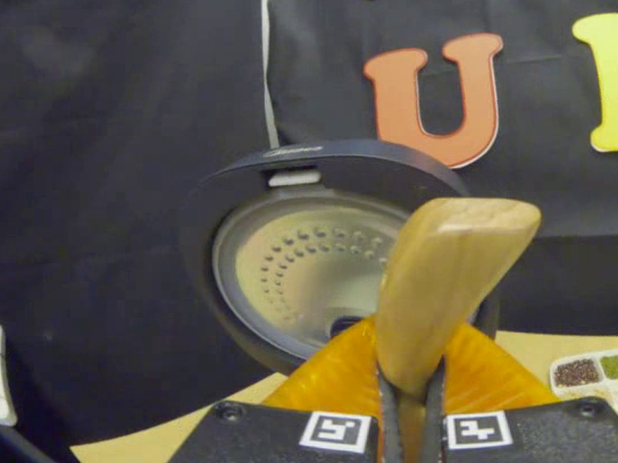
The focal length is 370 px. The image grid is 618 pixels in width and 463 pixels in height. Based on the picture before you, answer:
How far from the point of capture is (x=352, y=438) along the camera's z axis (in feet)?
0.224

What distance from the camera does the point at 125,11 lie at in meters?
0.766

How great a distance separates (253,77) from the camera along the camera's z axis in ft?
2.633

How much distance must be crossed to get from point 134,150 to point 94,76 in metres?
0.257

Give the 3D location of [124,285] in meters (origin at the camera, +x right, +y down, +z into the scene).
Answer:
(-0.494, 0.178, 0.871)

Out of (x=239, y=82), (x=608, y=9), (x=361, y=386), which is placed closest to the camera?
(x=361, y=386)

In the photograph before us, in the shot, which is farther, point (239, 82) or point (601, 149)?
point (239, 82)

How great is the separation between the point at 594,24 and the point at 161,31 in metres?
1.078

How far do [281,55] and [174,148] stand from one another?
398mm

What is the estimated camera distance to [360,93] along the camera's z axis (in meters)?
0.705

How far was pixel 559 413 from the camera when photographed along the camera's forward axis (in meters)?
0.060

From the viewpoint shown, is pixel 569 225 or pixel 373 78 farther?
pixel 373 78

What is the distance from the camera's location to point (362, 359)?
11.4cm

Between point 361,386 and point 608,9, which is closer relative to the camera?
point 361,386

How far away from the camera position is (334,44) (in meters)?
0.708

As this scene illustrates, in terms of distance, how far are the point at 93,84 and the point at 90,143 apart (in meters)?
0.174

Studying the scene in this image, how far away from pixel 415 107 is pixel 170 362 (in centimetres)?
97.8

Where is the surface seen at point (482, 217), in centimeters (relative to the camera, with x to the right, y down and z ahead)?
(4.2, -0.3, 8.2)

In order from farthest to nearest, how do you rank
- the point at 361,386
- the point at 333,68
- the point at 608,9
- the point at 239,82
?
the point at 239,82
the point at 333,68
the point at 608,9
the point at 361,386

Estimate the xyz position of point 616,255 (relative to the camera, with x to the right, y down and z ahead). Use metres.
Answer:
(0.527, 0.078, 0.477)

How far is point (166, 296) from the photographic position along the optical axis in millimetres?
934

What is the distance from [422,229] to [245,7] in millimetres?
970

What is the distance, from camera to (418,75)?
24.66 inches
